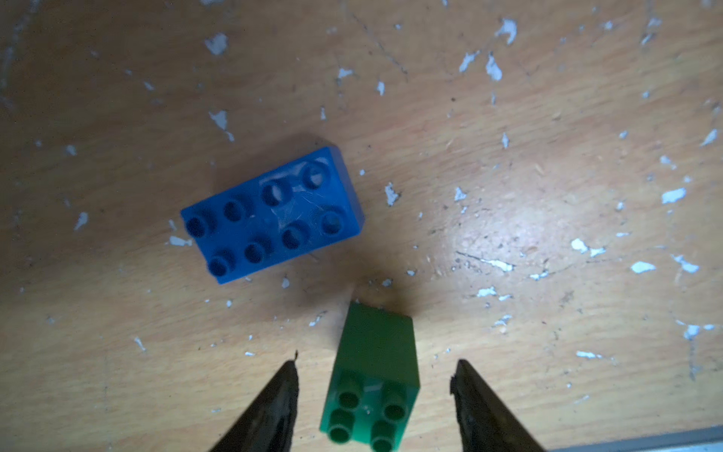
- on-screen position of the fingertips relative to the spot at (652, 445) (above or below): above
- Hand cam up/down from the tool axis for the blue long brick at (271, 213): up
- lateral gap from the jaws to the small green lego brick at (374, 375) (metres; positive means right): 0.002
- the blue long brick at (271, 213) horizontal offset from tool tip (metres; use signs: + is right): -0.035
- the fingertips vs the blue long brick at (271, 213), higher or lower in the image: lower
